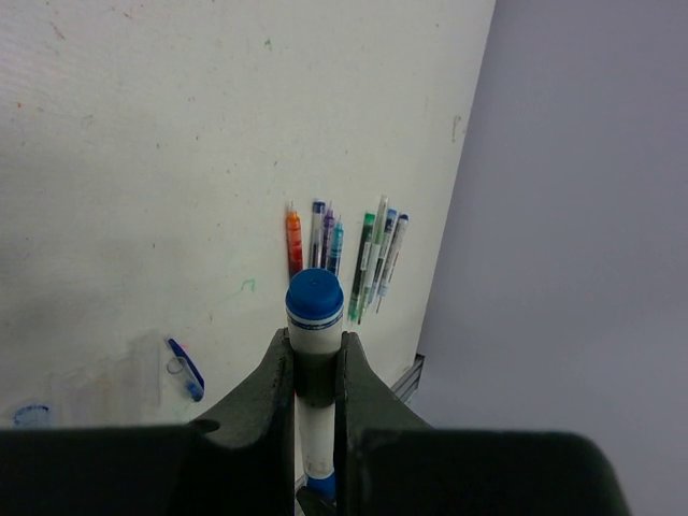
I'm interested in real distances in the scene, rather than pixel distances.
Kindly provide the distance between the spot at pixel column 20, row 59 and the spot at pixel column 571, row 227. roughly 77.9 centimeters
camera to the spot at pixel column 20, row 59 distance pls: roughly 13.7 centimeters
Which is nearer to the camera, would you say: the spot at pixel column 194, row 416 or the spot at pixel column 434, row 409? the spot at pixel column 194, row 416
